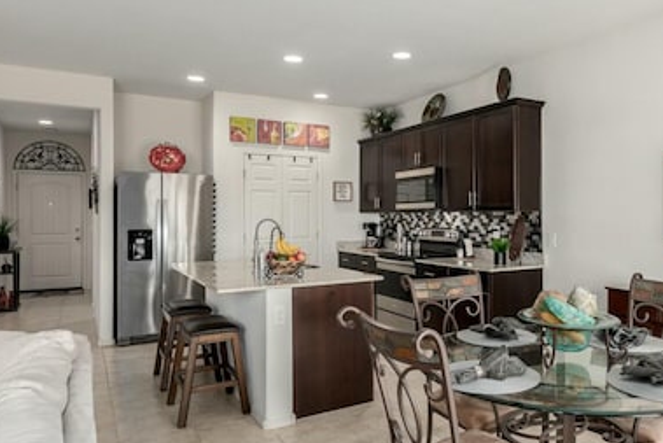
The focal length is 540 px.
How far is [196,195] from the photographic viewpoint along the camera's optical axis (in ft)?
19.7

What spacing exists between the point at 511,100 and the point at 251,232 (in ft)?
11.1

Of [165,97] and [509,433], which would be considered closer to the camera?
[509,433]

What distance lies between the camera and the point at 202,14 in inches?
150

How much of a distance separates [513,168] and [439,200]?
1.13 m

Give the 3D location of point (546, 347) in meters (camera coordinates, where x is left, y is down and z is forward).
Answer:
(-0.91, 0.53, 2.18)

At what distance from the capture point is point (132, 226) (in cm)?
577

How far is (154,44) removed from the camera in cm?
452

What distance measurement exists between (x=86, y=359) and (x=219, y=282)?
1.50 meters

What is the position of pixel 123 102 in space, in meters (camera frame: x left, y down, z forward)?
(2.27, -1.33, 6.39)

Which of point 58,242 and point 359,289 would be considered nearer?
point 359,289

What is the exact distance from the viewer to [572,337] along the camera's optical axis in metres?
2.23

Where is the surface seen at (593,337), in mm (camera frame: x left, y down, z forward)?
(-1247, 550, 2417)

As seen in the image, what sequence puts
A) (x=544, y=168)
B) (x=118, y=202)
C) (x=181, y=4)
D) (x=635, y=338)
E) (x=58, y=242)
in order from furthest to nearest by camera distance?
(x=58, y=242) > (x=118, y=202) > (x=544, y=168) > (x=181, y=4) > (x=635, y=338)

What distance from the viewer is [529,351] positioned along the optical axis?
7.07 feet

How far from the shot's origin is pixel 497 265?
4559mm

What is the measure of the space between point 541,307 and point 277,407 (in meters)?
1.94

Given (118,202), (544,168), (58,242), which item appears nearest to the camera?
(544,168)

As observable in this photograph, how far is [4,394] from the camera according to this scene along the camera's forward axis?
4.48 feet

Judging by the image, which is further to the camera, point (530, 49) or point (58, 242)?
point (58, 242)

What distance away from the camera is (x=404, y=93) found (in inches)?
237

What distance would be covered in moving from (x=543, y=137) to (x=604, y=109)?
64cm

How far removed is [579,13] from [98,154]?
4.83 m
